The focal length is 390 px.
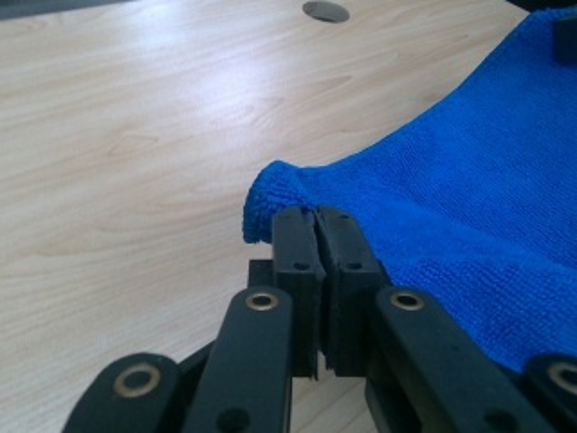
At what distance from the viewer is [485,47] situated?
40.2 centimetres

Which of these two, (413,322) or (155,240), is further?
(155,240)

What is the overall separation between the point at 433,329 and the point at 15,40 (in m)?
0.358

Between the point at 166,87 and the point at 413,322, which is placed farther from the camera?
the point at 166,87

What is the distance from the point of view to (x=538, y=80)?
0.207 metres

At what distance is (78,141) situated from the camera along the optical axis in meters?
0.232

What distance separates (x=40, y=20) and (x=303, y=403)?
1.158 feet

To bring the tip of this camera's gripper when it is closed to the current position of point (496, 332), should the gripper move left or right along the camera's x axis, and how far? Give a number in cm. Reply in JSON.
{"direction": "right", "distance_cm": 5.2}

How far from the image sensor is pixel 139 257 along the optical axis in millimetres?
190

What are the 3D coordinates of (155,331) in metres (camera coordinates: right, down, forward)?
(-0.058, 0.050, 0.169)

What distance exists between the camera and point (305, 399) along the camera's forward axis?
0.531 ft

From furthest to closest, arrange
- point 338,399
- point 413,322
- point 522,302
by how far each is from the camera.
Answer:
point 338,399
point 522,302
point 413,322

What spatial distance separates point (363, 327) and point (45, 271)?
0.533 ft

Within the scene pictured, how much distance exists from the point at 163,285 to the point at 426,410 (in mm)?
151

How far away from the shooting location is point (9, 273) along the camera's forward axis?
0.569ft

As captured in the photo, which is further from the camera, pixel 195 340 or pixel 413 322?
pixel 195 340

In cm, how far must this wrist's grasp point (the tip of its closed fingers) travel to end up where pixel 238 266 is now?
8.8

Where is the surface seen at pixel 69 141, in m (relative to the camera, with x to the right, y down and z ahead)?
(-0.133, -0.046, 0.231)

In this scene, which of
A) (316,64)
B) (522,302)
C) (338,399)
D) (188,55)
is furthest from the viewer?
(316,64)

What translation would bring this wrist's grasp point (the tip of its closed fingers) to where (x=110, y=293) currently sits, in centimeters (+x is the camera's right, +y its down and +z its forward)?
(-8.6, 2.8, 6.2)

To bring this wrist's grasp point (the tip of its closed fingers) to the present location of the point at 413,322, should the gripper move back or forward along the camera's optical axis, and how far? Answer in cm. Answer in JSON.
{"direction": "back", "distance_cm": 4.9}

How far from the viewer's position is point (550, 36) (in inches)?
8.38

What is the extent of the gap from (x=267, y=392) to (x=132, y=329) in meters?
0.136

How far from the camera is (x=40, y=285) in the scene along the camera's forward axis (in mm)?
172

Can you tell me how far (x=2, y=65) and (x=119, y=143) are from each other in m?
0.120

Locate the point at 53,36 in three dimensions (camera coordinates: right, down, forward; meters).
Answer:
(-0.187, -0.143, 0.299)

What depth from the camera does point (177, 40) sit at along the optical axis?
1.056ft
